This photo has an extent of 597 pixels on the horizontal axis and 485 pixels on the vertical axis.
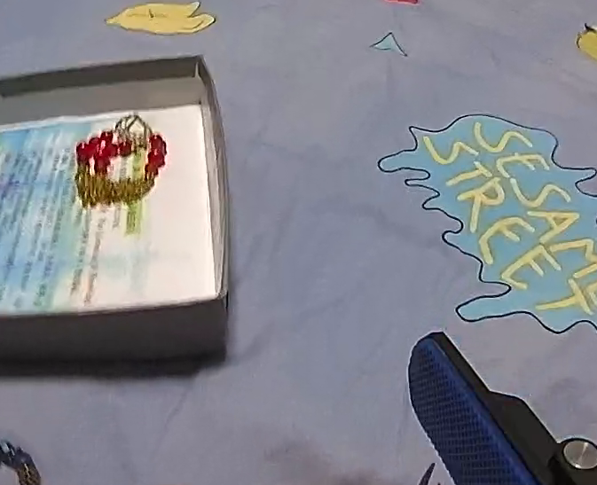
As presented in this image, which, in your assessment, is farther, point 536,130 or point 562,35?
point 562,35

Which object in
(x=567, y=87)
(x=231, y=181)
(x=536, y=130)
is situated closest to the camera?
(x=231, y=181)

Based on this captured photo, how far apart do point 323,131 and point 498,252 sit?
0.125 metres

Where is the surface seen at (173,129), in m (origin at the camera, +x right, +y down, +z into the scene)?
(-0.073, -0.067, 0.313)

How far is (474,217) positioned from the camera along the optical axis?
0.910ft

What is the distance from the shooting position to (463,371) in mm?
102

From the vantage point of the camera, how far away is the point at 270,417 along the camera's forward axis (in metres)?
0.186

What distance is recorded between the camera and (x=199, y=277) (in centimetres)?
23.5

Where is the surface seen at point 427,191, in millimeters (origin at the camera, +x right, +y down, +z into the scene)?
(70, -26, 288)

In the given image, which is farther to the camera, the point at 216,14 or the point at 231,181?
the point at 216,14

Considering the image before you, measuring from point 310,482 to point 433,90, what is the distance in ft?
0.914

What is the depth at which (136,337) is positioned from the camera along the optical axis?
18.7 cm

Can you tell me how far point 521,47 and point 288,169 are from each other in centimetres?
27.6

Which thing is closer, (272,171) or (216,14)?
(272,171)

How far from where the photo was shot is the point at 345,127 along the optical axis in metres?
0.325

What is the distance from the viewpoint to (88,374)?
0.194 m

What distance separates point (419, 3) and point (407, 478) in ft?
1.459

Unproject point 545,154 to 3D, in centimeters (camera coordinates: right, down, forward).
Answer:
(15.7, -5.0, 31.5)

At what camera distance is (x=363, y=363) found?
20.9 cm

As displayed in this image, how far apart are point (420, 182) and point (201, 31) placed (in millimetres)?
237

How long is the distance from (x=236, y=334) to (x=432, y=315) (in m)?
0.085

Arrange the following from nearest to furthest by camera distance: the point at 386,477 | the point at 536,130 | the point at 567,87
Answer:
the point at 386,477
the point at 536,130
the point at 567,87

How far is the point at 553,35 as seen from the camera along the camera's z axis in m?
0.459
